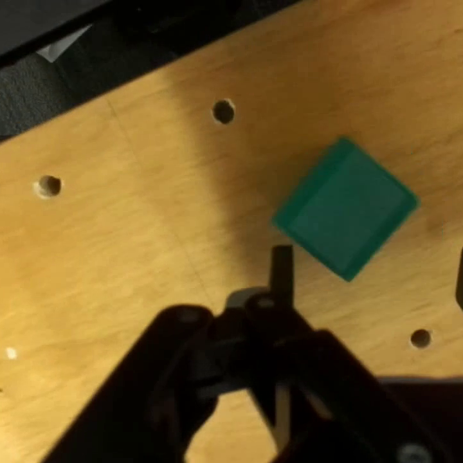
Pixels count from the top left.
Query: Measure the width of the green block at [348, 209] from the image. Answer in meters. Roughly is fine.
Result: Somewhere near 0.04 m.
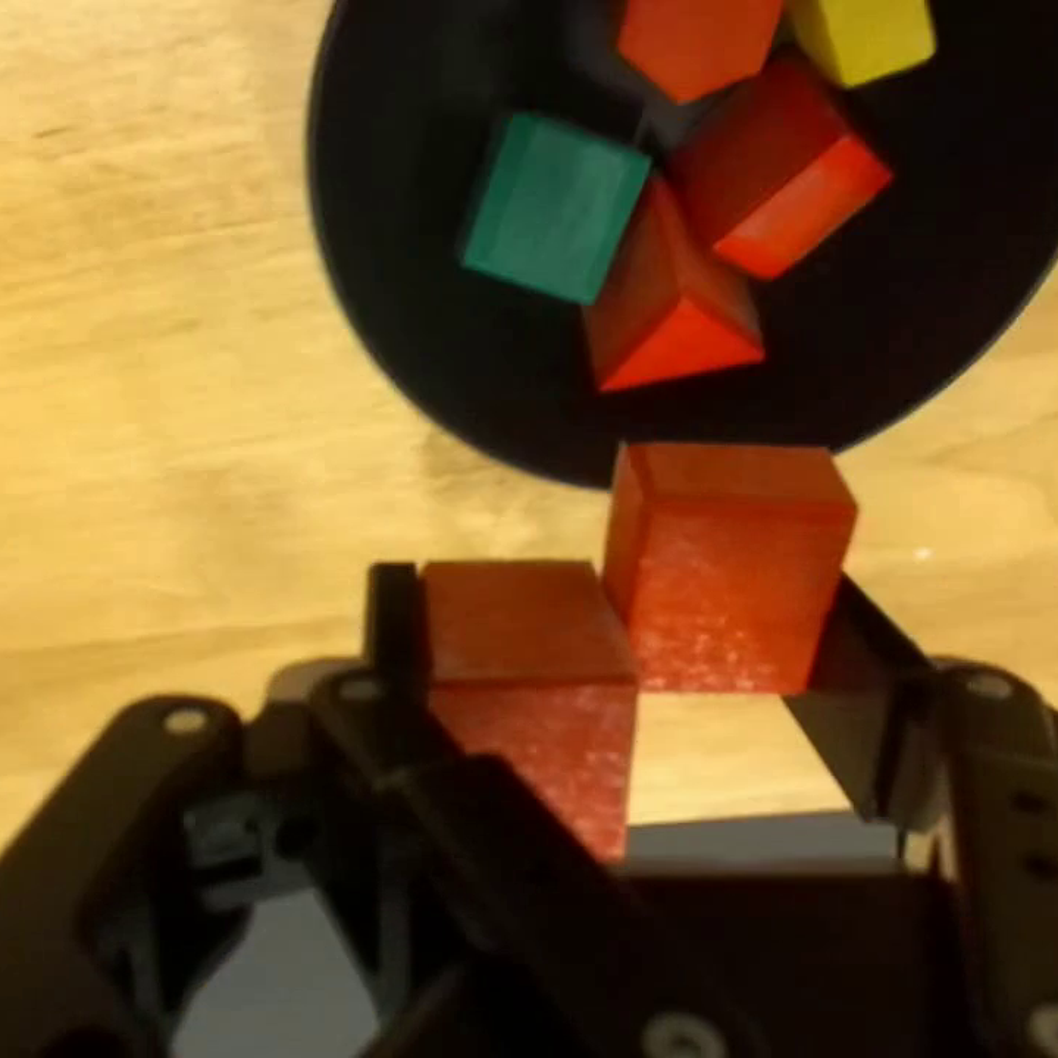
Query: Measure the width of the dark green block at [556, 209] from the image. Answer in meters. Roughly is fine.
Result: Somewhere near 0.04 m.
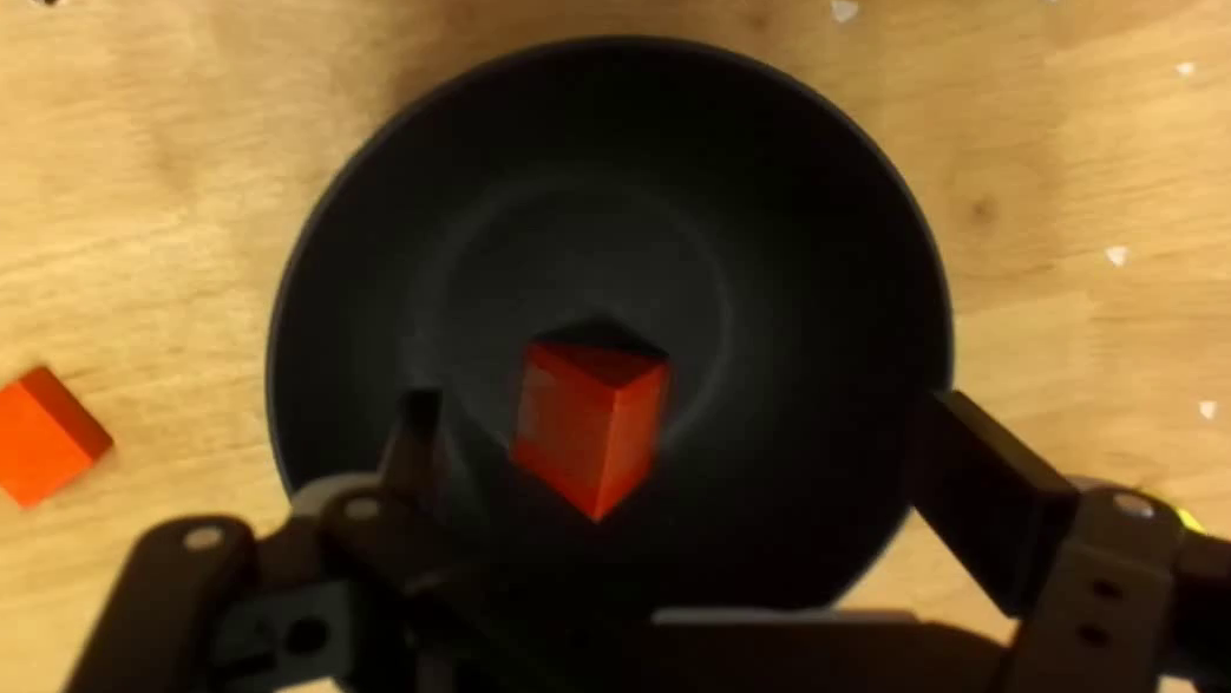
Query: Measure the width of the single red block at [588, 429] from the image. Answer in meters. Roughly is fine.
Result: Somewhere near 0.04 m.
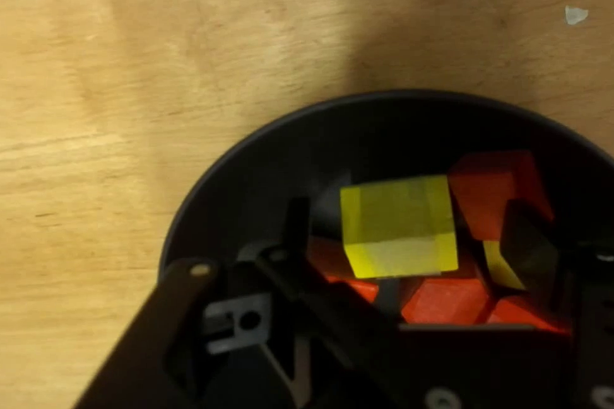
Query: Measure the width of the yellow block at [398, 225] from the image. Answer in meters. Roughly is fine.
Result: Somewhere near 0.04 m.
